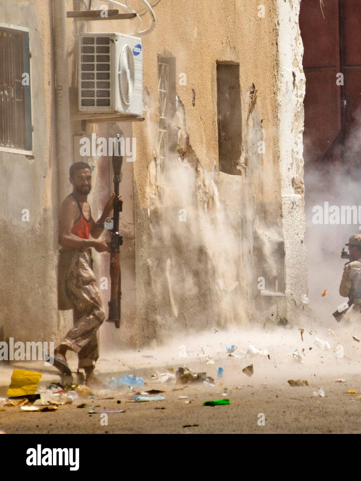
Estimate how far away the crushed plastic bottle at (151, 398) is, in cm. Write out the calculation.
Opposite edges: (133, 398), (164, 397)
Physical span ≈ 22.8 cm
Span in pixels = √((164 - 133)² + (398 - 397)²) = 31 px
Focal length ≈ 1710 px
Distance from the camera = focal length · physical span / span in pixels = 1710 · 22.8 / 31 = 1257.7 cm
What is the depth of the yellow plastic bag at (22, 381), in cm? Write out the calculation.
Opposite edges: (6, 395), (41, 374)
Physical span ≈ 28.9 cm
Span in pixels = √((41 - 6)² + (395 - 374)²) = 41 px
Distance from the camera = focal length · physical span / span in pixels = 1710 · 28.9 / 41 = 1205.3 cm
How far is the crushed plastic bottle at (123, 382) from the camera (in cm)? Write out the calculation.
Opposite edges: (108, 382), (144, 382)
Physical span ≈ 28.9 cm
Span in pixels = 144 - 108 = 36 px
Distance from the camera = focal length · physical span / span in pixels = 1710 · 28.9 / 36 = 1372.8 cm
